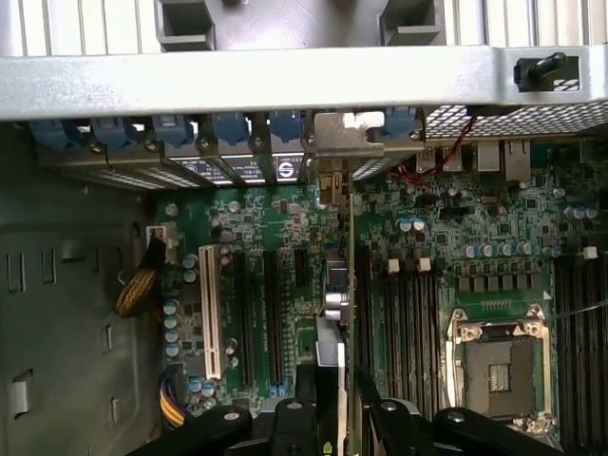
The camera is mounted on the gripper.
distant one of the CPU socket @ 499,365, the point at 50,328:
The CPU socket @ 499,365.
